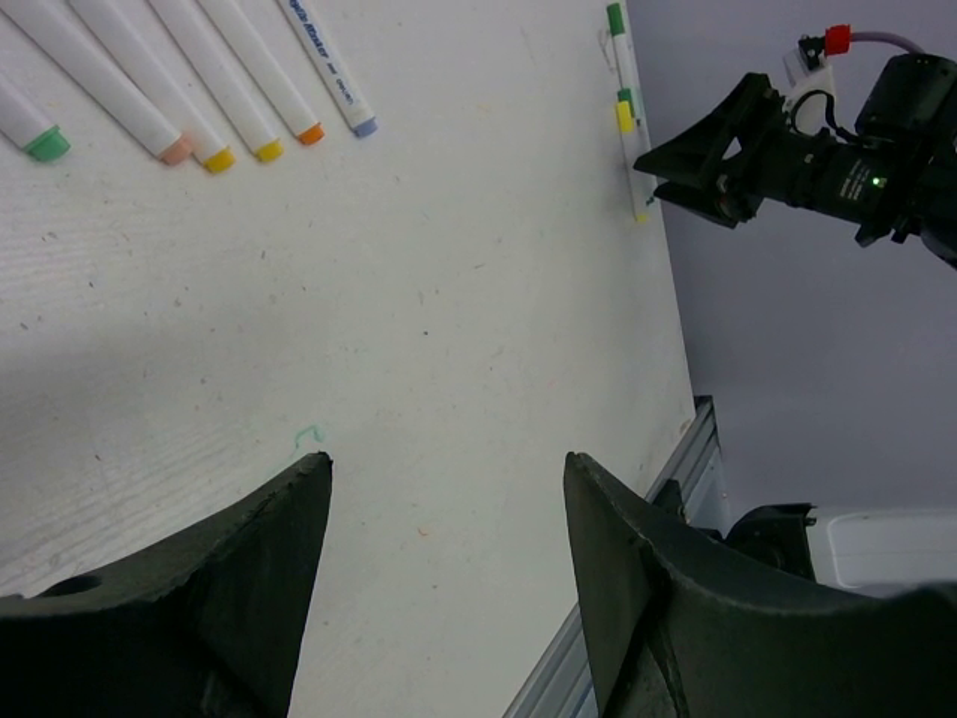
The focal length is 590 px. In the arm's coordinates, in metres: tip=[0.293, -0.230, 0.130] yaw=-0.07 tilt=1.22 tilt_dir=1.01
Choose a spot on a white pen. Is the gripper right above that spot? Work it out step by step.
White pen: at (100, 71)
Going straight down, the gripper lands at: (206, 454)
Error right in the picture ≈ -0.051 m
Error up in the picture ≈ 0.127 m
Picture right, in the arm's axes = (cos(yaw), sin(yaw)) = (cos(-0.07), sin(-0.07)) = (0.998, -0.070)
Picture up, in the arm's axes = (-sin(yaw), cos(yaw)) = (0.070, 0.998)
Move = error right × picture right + error up × picture up = -0.051 × (0.998, -0.070) + 0.127 × (0.070, 0.998) = (-0.042, 0.130) m
New position = tip + move = (0.293, -0.230) + (-0.042, 0.130) = (0.251, -0.100) m
Distance to move = √((-0.042)² + 0.130²) = 0.137 m
Lined up (within 0.02 m)? 0.137 ≥ 0.02, so no
